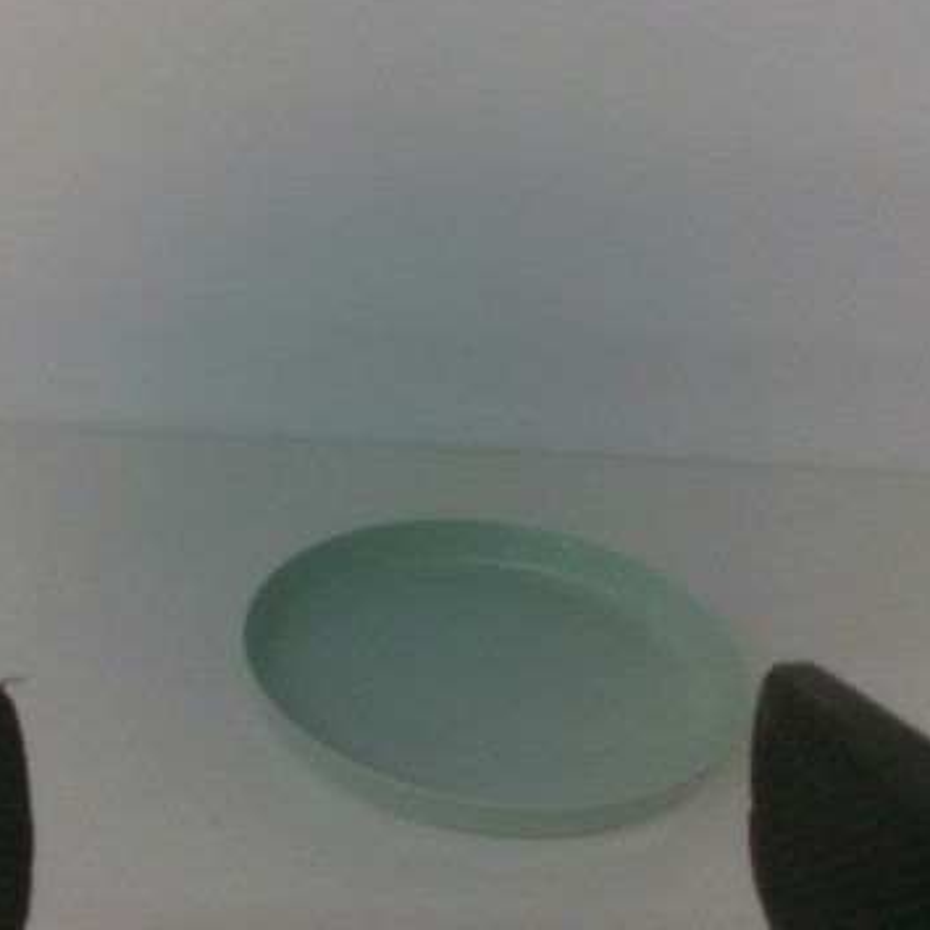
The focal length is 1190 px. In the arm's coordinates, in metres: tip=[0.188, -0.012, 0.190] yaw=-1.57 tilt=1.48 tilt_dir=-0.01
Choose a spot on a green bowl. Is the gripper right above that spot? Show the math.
Green bowl: at (497, 673)
Where the gripper would land: below the picture
Gap right in the picture ≈ 0.072 m
Gap up in the picture ≈ 0.286 m
Picture right, in the arm's axes = (cos(yaw), sin(yaw)) = (cos(-1.57), sin(-1.57)) = (0.001, -1.000)
Picture up, in the arm's axes = (-sin(yaw), cos(yaw)) = (1.000, 0.001)
Move = gap right * picture right + gap up * picture up = 0.072 * (0.001, -1.000) + 0.286 * (1.000, 0.001) = (0.286, -0.072) m
New position = tip + move = (0.188, -0.012) + (0.286, -0.072) = (0.474, -0.084) m
Distance to move = sqrt(0.286^2 + (-0.072)^2) = 0.295 m
Lined up (within 0.02 m)? 0.295 >= 0.02, so no
